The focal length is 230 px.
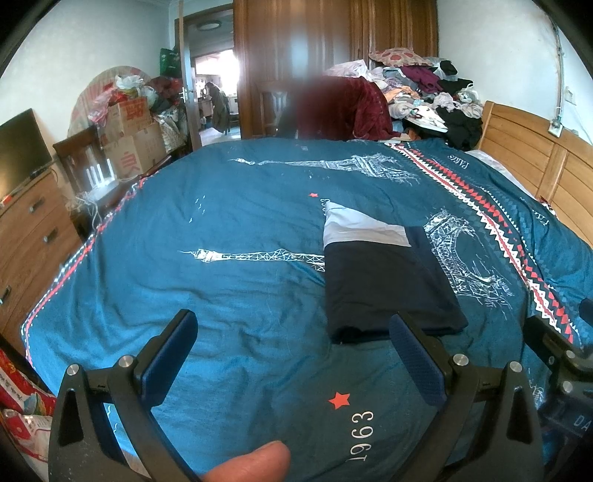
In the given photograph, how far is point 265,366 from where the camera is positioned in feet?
0.933

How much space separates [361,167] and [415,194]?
262mm

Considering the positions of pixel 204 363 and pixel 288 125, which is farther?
pixel 288 125

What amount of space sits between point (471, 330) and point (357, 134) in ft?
4.817

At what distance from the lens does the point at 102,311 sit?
31.0 cm

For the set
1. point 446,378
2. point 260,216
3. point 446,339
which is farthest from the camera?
point 260,216

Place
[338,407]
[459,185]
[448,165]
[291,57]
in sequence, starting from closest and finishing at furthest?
[338,407], [459,185], [448,165], [291,57]

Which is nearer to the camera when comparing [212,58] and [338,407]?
[338,407]

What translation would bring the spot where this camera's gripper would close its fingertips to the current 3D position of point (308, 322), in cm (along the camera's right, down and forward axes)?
(2.1, 8.0, 21.0)

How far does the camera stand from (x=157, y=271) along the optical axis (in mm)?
408

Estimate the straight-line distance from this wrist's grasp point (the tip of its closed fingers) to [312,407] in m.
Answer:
0.200

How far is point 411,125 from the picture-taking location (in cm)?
138.2

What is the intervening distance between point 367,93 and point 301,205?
1263 millimetres

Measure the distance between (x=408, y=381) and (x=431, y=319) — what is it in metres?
0.123

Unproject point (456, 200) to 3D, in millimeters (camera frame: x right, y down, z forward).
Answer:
(561, -168, 645)

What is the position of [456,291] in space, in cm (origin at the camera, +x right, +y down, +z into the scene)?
(32.7, 8.7, 37.6)

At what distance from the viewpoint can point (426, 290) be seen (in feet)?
1.185

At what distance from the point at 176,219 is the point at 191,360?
399mm

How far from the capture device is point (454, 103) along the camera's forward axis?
1.092 meters

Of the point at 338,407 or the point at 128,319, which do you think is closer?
the point at 338,407

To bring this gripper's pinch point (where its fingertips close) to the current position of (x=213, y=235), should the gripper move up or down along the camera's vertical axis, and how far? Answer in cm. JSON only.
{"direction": "up", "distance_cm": 6.3}

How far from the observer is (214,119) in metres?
3.867

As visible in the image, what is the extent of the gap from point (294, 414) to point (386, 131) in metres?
1.659

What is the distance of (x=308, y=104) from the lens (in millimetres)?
1434

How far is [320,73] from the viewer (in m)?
1.627

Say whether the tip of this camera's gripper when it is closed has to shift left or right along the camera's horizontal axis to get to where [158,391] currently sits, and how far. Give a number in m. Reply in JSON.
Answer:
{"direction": "left", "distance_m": 0.049}

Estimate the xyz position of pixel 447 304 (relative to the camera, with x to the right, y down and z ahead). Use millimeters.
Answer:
(280, 104, 347)
